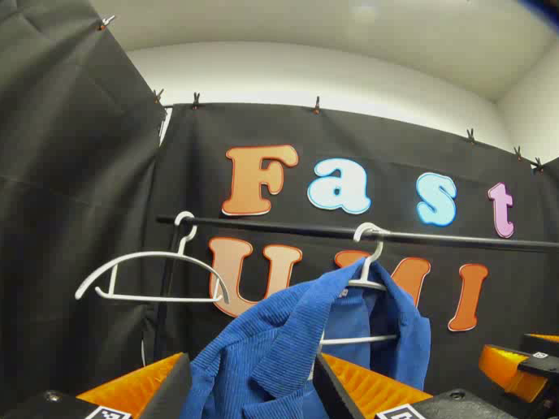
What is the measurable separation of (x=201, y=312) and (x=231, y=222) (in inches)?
23.42

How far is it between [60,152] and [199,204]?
0.53 meters

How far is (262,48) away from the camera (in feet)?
6.11

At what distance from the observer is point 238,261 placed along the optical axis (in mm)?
845

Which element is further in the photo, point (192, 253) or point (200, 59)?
point (200, 59)

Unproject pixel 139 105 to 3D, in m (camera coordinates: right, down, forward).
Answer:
(-0.535, -0.484, 0.841)

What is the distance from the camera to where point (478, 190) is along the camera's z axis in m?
0.88

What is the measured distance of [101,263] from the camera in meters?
0.66

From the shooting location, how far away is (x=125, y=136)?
78.2 cm

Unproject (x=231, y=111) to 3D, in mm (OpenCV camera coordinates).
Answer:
(-205, -500, 1070)

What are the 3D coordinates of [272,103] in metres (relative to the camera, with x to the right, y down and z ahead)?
(-0.023, -0.554, 1.103)

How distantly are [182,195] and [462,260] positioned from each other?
3.650 ft

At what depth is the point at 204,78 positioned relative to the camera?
5.768 feet

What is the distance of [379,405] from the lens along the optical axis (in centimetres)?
7.4

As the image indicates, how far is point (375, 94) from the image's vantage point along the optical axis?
1.75 m

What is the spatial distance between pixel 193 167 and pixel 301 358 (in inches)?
35.46

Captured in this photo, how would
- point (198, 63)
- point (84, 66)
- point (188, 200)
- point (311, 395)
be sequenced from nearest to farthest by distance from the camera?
point (311, 395), point (84, 66), point (188, 200), point (198, 63)

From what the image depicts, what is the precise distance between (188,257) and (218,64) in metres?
2.01

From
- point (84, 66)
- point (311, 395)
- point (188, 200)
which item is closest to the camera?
point (311, 395)

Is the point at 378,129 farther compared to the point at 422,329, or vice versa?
the point at 378,129

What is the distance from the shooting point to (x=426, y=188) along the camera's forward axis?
0.90 metres

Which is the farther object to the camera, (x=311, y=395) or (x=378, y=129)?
(x=378, y=129)

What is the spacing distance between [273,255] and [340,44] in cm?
236.0
